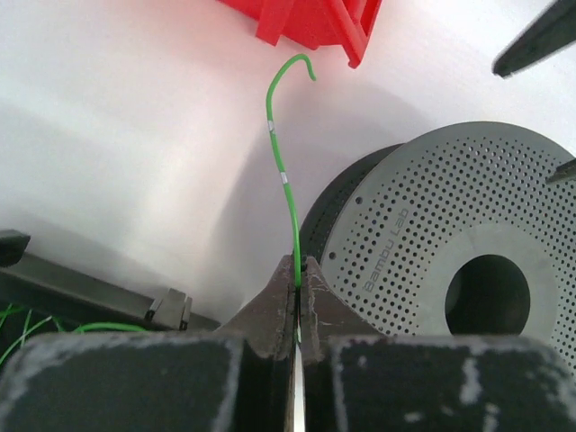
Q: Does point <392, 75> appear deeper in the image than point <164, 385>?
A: Yes.
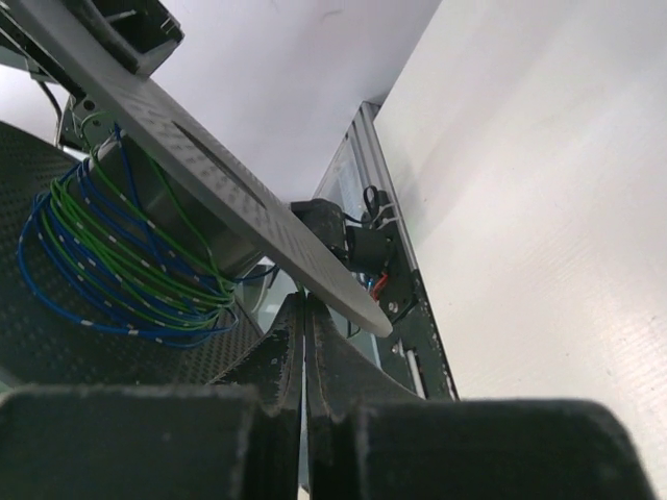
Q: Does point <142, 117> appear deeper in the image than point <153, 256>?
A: No.
